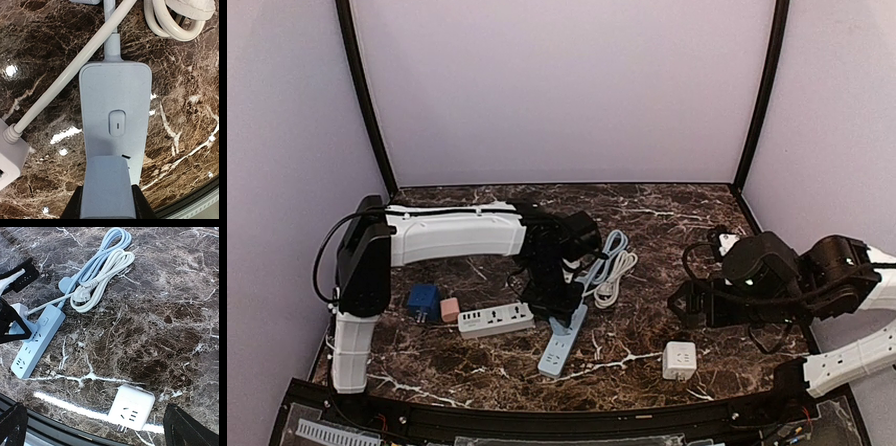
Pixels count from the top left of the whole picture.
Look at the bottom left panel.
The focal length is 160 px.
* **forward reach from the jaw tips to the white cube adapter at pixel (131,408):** 8 cm
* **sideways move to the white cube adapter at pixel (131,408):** 5 cm to the right
